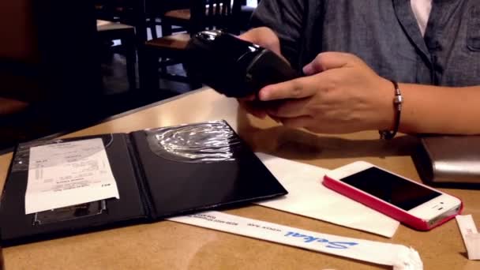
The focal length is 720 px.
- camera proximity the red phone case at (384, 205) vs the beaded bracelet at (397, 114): the red phone case
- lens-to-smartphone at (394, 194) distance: 60.8 centimetres
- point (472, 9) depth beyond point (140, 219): 23.5 centimetres
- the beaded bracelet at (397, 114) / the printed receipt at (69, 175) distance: 32.0 centimetres
